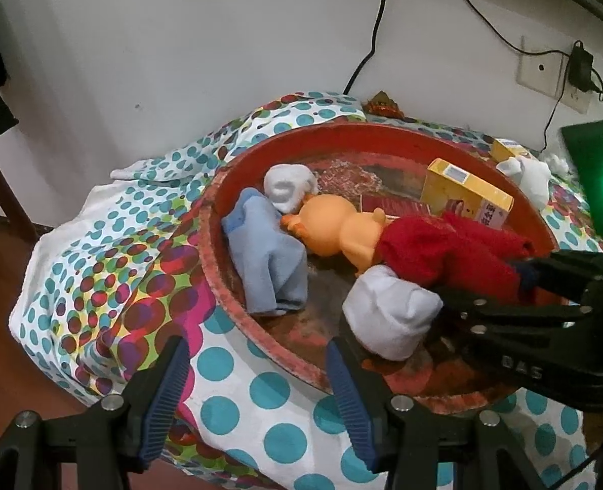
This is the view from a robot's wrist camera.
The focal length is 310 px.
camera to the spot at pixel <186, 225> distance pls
Close to 11.0in.
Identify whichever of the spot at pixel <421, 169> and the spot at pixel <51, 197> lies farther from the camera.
The spot at pixel <51, 197> lies farther out.
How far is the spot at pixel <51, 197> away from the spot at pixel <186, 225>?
About 40.9in apart.
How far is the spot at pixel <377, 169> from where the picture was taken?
About 13.9in from the camera.
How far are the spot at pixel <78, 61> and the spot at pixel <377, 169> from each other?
About 28.1in, straight-line.
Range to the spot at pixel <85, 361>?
Close to 10.5in.
